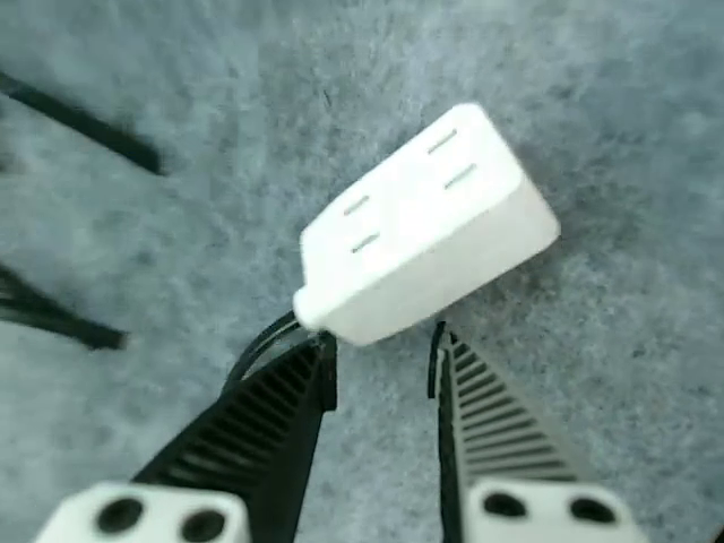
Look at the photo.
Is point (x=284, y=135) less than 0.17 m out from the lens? yes
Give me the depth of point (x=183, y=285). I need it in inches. 5.2 in
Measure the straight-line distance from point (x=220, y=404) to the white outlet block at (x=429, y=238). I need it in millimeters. 51 mm
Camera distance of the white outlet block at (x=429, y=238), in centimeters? 9.4 cm
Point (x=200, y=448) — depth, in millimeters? 89 mm
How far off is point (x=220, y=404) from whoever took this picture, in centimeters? 9.9 cm
